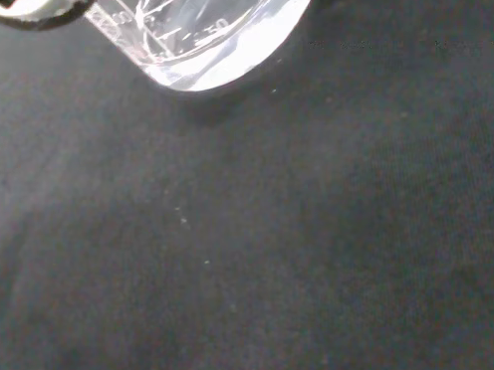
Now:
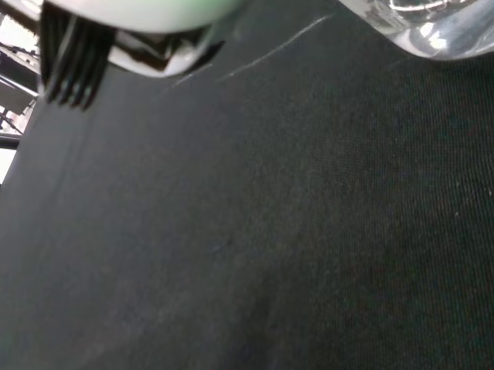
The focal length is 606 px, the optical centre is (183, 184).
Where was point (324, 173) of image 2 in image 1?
[81, 145]
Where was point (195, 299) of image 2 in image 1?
out of view
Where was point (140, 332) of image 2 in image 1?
out of view
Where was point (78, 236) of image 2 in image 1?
out of view
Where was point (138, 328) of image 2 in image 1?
out of view
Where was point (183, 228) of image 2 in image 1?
out of view
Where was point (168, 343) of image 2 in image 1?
out of view
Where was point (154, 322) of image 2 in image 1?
out of view
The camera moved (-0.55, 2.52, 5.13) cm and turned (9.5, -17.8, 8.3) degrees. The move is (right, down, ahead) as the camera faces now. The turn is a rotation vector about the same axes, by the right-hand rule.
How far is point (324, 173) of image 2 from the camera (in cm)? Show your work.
Match in image 1: (81, 145)
Lens distortion: small
Corrected for the turn = (81, 145) rotated by (-9.5, 17.8, -8.3) degrees = (273, 248)
Disparity in y = 248 - 173 = 75 px
Pixels from centre = 248 - 184 = 64 px
Depth = (focal length * move down - pixels from centre * move ahead) / disparity = (606 * 2.52 - 64 * 5.13) / 75 = (1527.12 - 328.32) / 75 = 1198.8 / 75 = 16.0 cm
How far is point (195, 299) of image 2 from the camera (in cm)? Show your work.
Match in image 1: out of view, so can't triangulate
Estimated depth: about 19.1 cm
